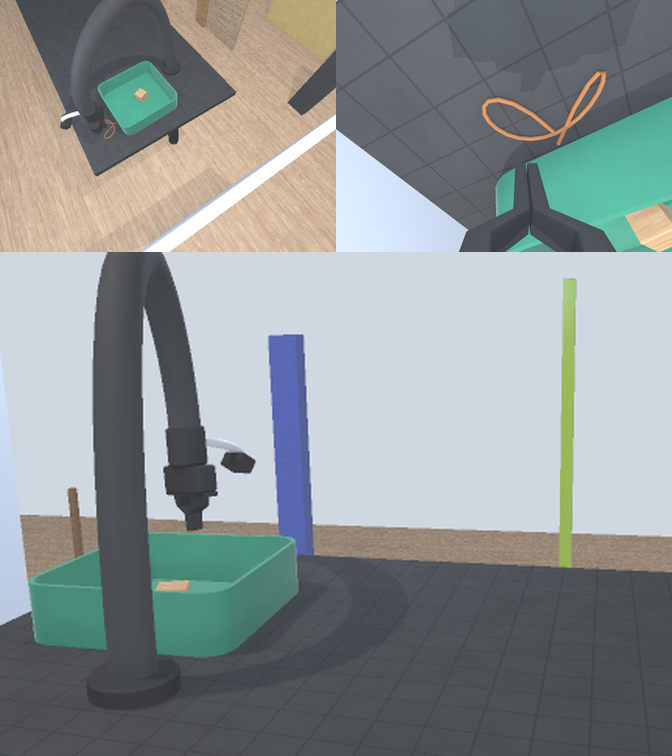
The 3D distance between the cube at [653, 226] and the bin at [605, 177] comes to 134 millimeters.
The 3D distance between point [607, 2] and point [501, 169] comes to 156 millimeters.
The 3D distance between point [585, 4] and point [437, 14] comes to 89 millimeters.
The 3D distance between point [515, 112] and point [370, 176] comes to 513 millimeters.
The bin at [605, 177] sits 149 millimeters from the camera.
